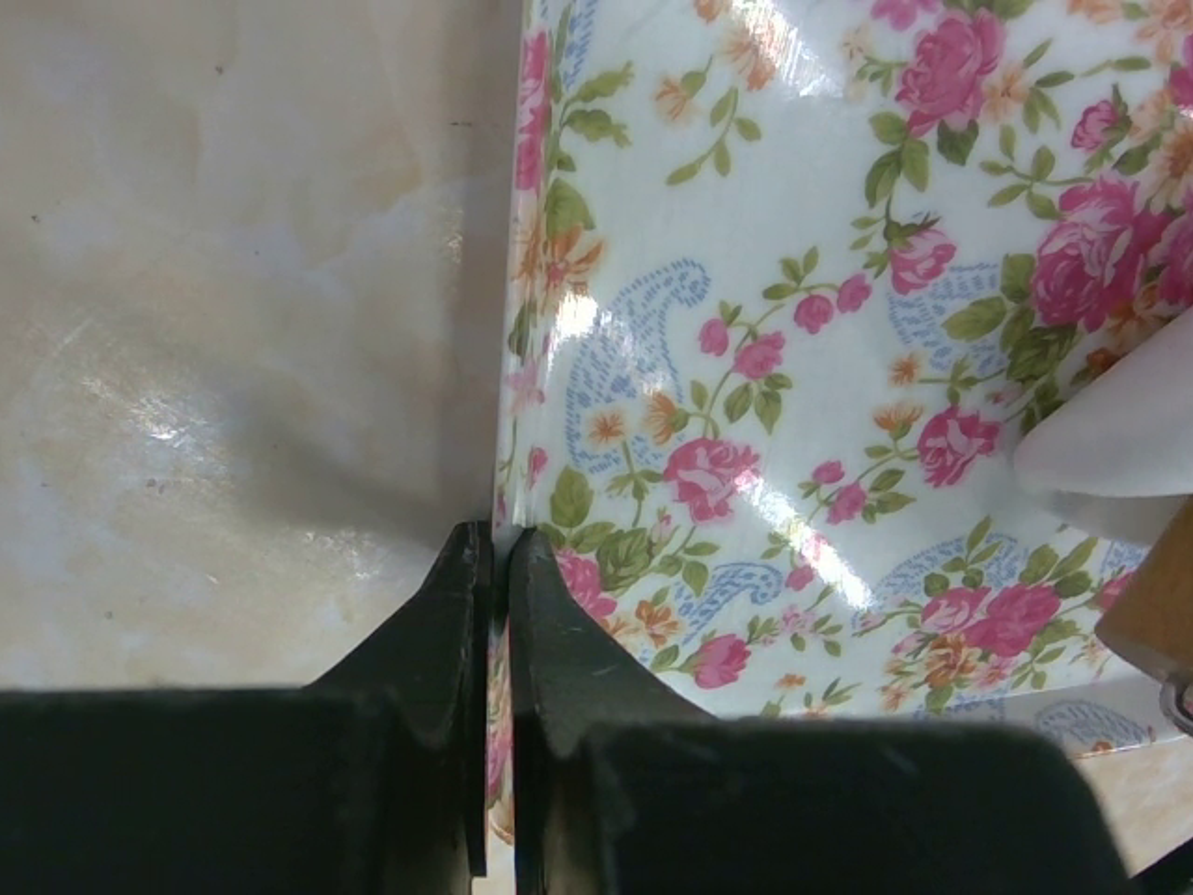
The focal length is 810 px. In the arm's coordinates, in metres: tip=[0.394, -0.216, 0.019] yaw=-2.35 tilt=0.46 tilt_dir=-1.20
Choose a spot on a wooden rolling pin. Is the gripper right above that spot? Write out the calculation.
Wooden rolling pin: pixel (1190, 619)
Where the gripper would land: (496, 546)
Gap right in the picture ~ 0.129 m
Gap up in the picture ~ -0.014 m
Picture right, in the arm's axes = (cos(yaw), sin(yaw)) = (cos(-2.35), sin(-2.35)) = (-0.703, -0.711)
Picture up, in the arm's axes = (-sin(yaw), cos(yaw)) = (0.711, -0.703)
Move = gap right * picture right + gap up * picture up = 0.129 * (-0.703, -0.711) + (-0.014) * (0.711, -0.703) = (-0.101, -0.082) m
Target = tip + move = (0.394, -0.216) + (-0.101, -0.082) = (0.293, -0.298) m
Length of the move = sqrt((-0.101)**2 + (-0.082)**2) = 0.130 m
Lined up (within 0.02 m)? 0.130 >= 0.02, so no
